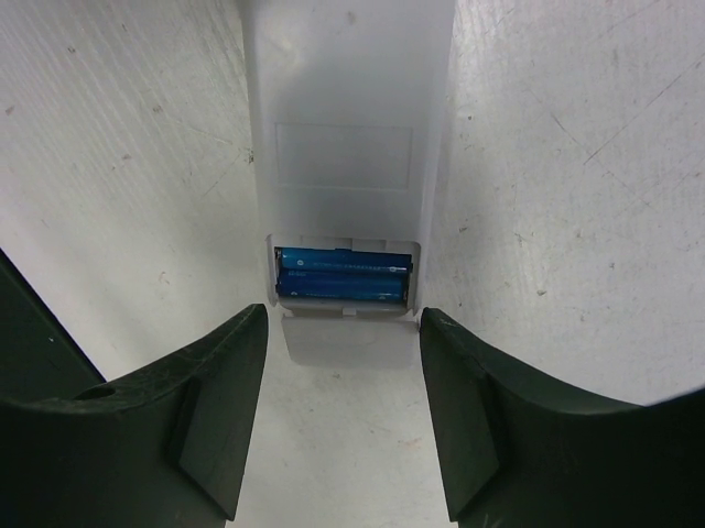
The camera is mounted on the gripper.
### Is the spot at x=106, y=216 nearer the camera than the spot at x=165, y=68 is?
no

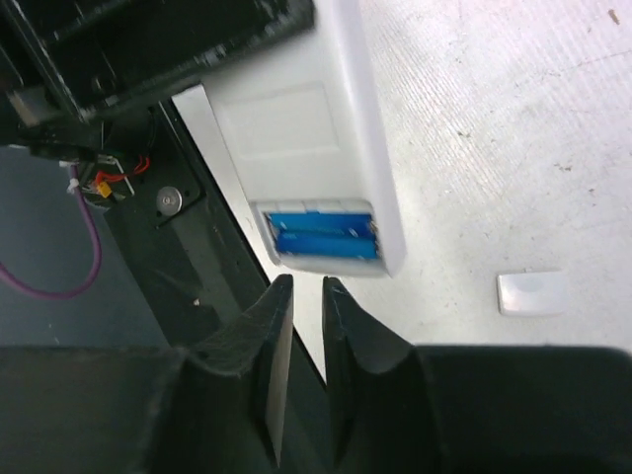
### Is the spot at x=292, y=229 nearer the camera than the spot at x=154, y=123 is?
yes

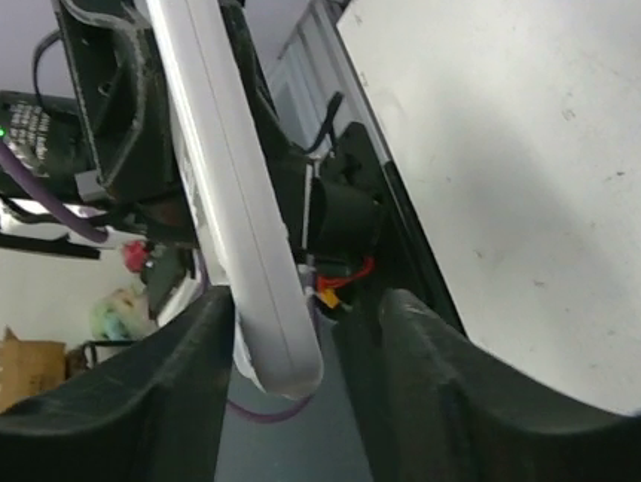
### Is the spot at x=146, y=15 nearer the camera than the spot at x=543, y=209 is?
yes

